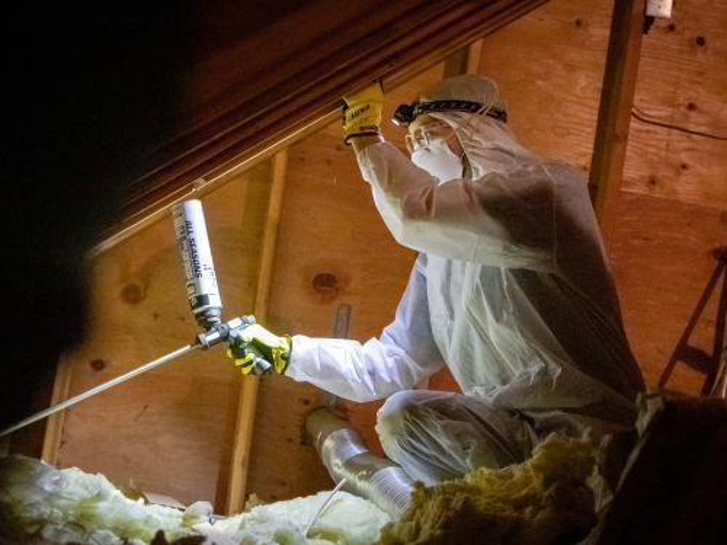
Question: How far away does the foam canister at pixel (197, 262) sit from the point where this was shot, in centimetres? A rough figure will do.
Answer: Roughly 312 centimetres from the viewpoint.

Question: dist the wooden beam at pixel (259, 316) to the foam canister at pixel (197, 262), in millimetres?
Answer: Around 673 millimetres, point to point.

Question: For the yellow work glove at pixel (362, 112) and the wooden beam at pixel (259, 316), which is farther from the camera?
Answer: The farther one is the wooden beam.

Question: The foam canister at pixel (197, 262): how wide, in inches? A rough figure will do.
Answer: Roughly 3 inches.

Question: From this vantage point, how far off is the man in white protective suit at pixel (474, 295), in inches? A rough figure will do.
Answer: Looks like 128 inches.

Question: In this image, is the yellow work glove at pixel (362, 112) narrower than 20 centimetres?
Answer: Yes

